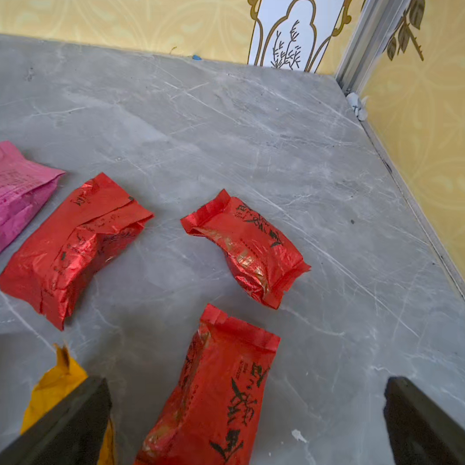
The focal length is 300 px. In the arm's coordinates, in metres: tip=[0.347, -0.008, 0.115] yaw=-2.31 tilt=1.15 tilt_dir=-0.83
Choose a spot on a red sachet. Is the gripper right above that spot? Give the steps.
Red sachet: at (196, 449)
Spot straight below the gripper: (213, 422)
Offset right in the image: about -0.008 m
Offset up in the image: about -0.011 m
Image right, in the arm's axes = (cos(yaw), sin(yaw)) = (cos(-2.31), sin(-2.31)) = (-0.674, -0.739)
Image up, in the arm's axes = (-sin(yaw), cos(yaw)) = (0.739, -0.674)
Move = offset right * image right + offset up * image up = -0.008 * (-0.674, -0.739) + (-0.011) * (0.739, -0.674) = (-0.003, 0.013) m
Goal = tip + move = (0.347, -0.008) + (-0.003, 0.013) = (0.344, 0.005) m
Length of the move = sqrt((-0.003)^2 + 0.013^2) = 0.013 m
Lined up (within 0.02 m)? 0.013 < 0.02, so yes
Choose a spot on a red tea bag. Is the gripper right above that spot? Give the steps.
Red tea bag: at (266, 262)
Spot straight below the gripper: (213, 422)
Offset right in the image: about 0.036 m
Offset up in the image: about 0.099 m
Image right, in the arm's axes = (cos(yaw), sin(yaw)) = (cos(-2.31), sin(-2.31)) = (-0.674, -0.739)
Image up, in the arm's axes = (-sin(yaw), cos(yaw)) = (0.739, -0.674)
Move = offset right * image right + offset up * image up = 0.036 * (-0.674, -0.739) + 0.099 * (0.739, -0.674) = (0.049, -0.093) m
Goal = tip + move = (0.347, -0.008) + (0.049, -0.093) = (0.396, -0.101) m
Length of the move = sqrt(0.049^2 + (-0.093)^2) = 0.105 m
Lined up (within 0.02 m)? 0.105 >= 0.02, so no
